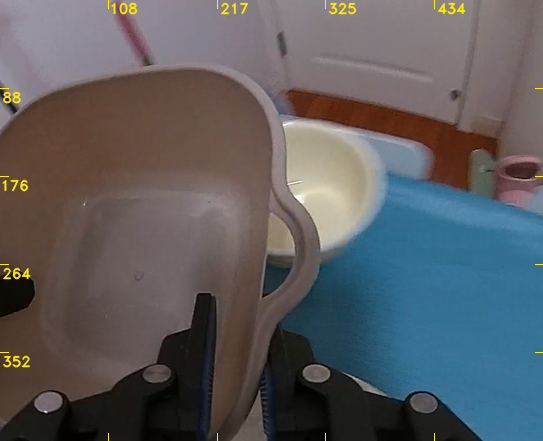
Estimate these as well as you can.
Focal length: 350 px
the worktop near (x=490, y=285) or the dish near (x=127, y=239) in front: the dish
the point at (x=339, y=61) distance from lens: 122.1 cm
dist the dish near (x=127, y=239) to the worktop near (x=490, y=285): 24.2 cm
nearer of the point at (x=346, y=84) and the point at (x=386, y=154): the point at (x=386, y=154)
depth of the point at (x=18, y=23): 49.6 cm
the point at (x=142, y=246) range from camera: 16.7 cm
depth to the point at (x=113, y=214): 17.3 cm
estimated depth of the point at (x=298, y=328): 23.8 cm
